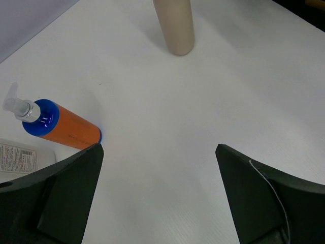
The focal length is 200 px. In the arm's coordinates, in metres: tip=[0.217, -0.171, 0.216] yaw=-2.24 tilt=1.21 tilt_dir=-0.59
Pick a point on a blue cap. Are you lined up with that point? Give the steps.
Blue cap: pixel (47, 113)
Going straight down, the gripper lands at: (187, 173)
Gap right in the picture ≈ -0.182 m
Gap up in the picture ≈ 0.073 m
Picture right, in the arm's axes = (cos(yaw), sin(yaw)) = (cos(-2.24), sin(-2.24)) = (-0.620, -0.784)
Picture up, in the arm's axes = (-sin(yaw), cos(yaw)) = (0.784, -0.620)
Move = gap right × picture right + gap up × picture up = -0.182 × (-0.620, -0.784) + 0.073 × (0.784, -0.620) = (0.170, 0.097) m
Target = tip + move = (0.217, -0.171) + (0.170, 0.097) = (0.387, -0.074) m
Distance to move = √(0.170² + 0.097²) = 0.196 m
Lined up (within 0.02 m)? 0.196 ≥ 0.02, so no
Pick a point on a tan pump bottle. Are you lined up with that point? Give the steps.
Tan pump bottle: pixel (175, 25)
Going straight down, the gripper lands at: (187, 173)
Gap right in the picture ≈ -0.005 m
Gap up in the picture ≈ 0.241 m
Picture right, in the arm's axes = (cos(yaw), sin(yaw)) = (cos(-2.24), sin(-2.24)) = (-0.620, -0.784)
Picture up, in the arm's axes = (-sin(yaw), cos(yaw)) = (0.784, -0.620)
Move = gap right × picture right + gap up × picture up = -0.005 × (-0.620, -0.784) + 0.241 × (0.784, -0.620) = (0.192, -0.145) m
Target = tip + move = (0.217, -0.171) + (0.192, -0.145) = (0.409, -0.316) m
Distance to move = √(0.192² + (-0.145)²) = 0.241 m
Lined up (within 0.02 m)? 0.241 ≥ 0.02, so no
